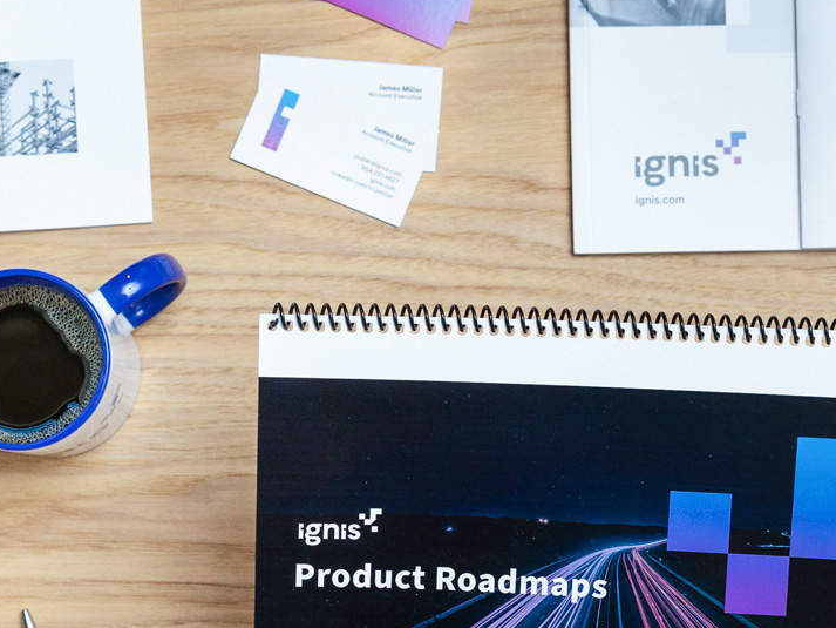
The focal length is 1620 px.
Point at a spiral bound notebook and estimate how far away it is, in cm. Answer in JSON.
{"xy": [606, 568], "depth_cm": 70.2}
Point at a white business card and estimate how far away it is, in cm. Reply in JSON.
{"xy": [344, 129], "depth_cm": 76.0}
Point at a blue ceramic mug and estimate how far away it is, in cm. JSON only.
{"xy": [79, 338], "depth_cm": 70.6}
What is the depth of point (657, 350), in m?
0.691
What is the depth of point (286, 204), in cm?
75.8
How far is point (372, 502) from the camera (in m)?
0.697
